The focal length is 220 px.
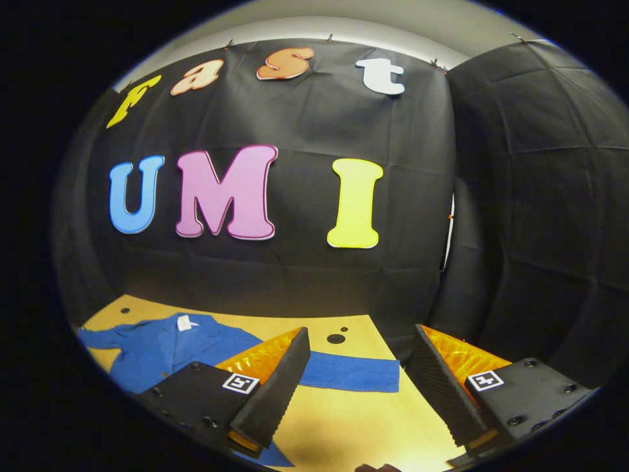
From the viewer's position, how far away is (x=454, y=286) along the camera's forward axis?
2.076 feet

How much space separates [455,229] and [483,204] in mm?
155

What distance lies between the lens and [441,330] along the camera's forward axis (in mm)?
655

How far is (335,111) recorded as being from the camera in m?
0.59

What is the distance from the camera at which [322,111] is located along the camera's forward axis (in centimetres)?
58.4

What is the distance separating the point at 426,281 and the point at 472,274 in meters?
0.18

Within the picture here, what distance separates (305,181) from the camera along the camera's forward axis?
0.61 meters

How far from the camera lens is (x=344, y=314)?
703 millimetres

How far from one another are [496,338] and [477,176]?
2.238 ft

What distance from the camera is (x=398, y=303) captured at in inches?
27.52

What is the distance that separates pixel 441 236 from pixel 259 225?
63.1 centimetres

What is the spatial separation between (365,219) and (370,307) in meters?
0.36

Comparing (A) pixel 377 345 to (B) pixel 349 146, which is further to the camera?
(B) pixel 349 146

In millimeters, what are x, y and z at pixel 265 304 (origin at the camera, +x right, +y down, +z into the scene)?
(-179, 266, 686)

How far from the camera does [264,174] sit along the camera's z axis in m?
0.58

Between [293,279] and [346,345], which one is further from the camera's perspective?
[293,279]

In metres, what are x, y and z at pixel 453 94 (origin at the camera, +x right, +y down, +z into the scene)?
(0.590, -0.778, 0.598)

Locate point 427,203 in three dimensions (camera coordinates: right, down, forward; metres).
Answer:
(0.388, -0.133, 0.645)

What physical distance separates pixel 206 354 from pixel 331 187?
651 millimetres

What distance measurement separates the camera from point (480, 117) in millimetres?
499
